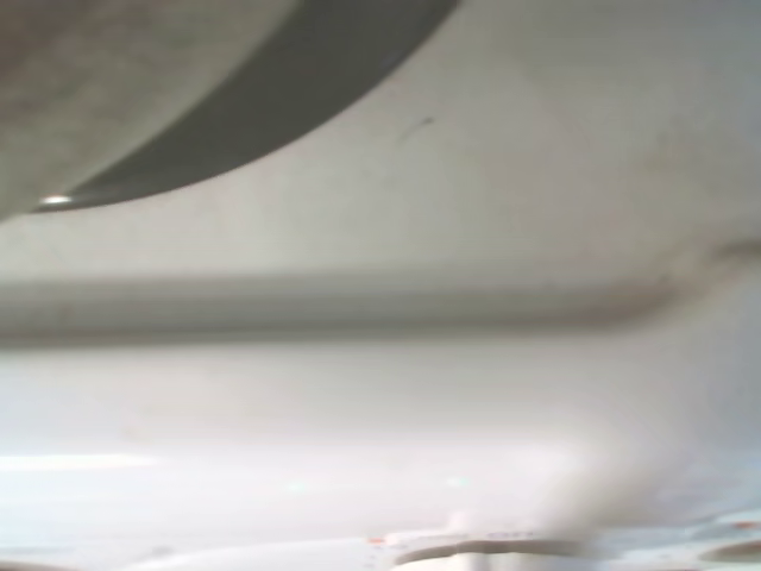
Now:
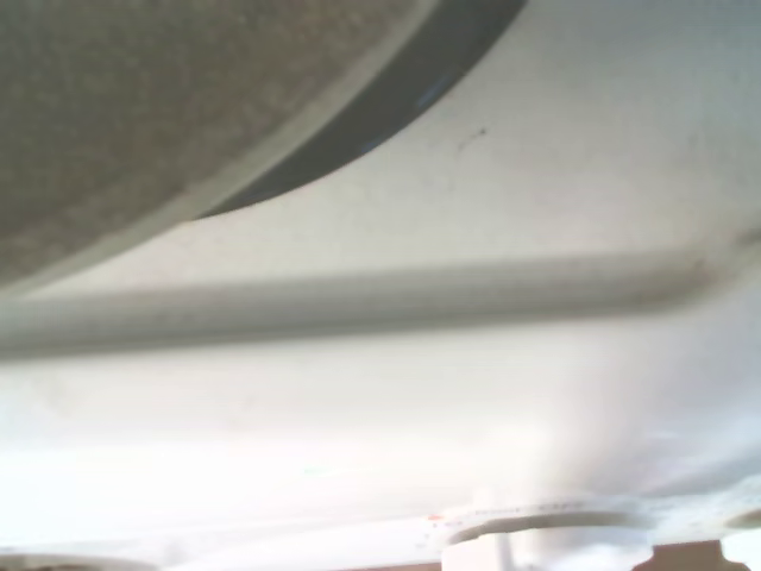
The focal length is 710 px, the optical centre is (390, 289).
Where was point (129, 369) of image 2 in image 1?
[15, 371]
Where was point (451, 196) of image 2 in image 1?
[391, 191]
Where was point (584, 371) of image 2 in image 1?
[523, 394]
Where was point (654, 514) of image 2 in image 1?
[616, 545]
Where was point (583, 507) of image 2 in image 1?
[535, 536]
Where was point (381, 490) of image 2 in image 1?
[300, 514]
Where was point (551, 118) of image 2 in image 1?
[506, 106]
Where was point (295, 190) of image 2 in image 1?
[218, 178]
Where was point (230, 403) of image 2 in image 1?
[124, 414]
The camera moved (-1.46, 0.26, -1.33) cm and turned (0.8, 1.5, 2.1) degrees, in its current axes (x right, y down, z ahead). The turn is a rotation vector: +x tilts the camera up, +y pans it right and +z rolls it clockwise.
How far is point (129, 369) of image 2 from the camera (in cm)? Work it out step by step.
Same point in image 1: (15, 371)
Lens distortion: small
With the camera's turn undone = (15, 371) rotated by (-0.8, -1.5, -2.1) degrees = (-6, 397)
Shift in x = -6 − 129 = -135 px
Pixels from centre = -6 − 390 = -396 px
Depth = (focal length × move right − pixels from centre × move ahead) / shift = (710 × (-1.46) − (-396) × (-1.33)) / (-135) = (-1036.6 − 526.68) / (-135) = -1563.28 / (-135) = 11.6 cm
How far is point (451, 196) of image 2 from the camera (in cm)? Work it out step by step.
Same point in image 1: (391, 191)
Lens distortion: small
With the camera's turn undone = (391, 191) rotated by (-0.8, -1.5, -2.1) degrees = (369, 201)
Shift in x = 369 − 451 = -82 px
Pixels from centre = 369 − 390 = -21 px
Depth = (focal length × move right − pixels from centre × move ahead) / shift = (710 × (-1.46) − (-21) × (-1.33)) / (-82) = (-1036.6 − 27.93) / (-82) = -1064.53 / (-82) = 13.0 cm
